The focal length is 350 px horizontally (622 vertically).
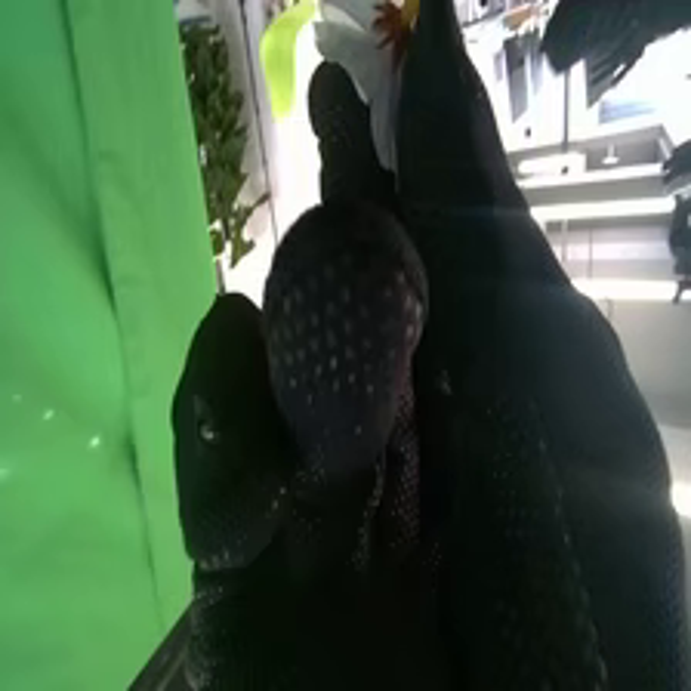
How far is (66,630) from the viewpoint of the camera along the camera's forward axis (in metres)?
0.887

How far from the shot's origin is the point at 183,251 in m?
1.127

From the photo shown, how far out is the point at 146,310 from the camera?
1.031m

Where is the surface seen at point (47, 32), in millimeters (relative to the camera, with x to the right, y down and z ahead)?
(-760, -441, 873)

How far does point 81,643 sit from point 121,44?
93.8 centimetres

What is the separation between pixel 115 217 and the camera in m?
0.976

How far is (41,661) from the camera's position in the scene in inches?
33.29

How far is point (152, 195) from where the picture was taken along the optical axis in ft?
3.454

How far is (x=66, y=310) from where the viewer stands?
89.6 cm

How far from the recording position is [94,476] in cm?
94.4

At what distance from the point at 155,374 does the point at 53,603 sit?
39.4 centimetres

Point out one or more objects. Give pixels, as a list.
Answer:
- white flower (359,60)

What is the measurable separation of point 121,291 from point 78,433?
0.239m

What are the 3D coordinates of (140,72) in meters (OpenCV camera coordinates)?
(-0.625, -0.456, 1.035)

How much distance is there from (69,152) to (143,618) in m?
0.774
